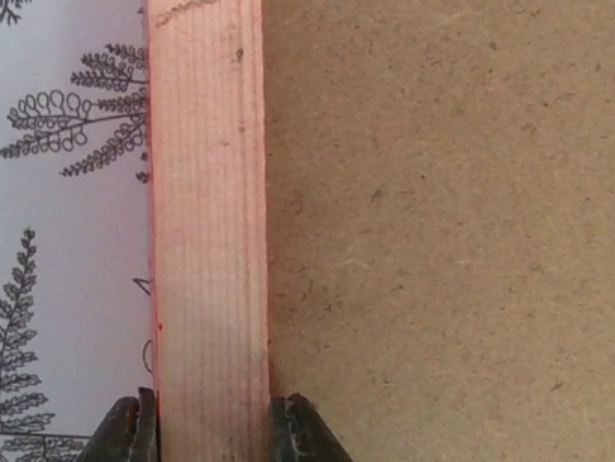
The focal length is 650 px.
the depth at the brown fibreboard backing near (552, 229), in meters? 0.123 m.
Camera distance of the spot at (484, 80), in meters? 0.117 m.
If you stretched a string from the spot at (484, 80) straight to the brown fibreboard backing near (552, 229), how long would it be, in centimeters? 2.9 cm.
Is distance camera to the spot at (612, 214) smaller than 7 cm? No.
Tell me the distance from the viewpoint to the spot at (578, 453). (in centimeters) 12.8 cm.
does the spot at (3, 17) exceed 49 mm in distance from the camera Yes.
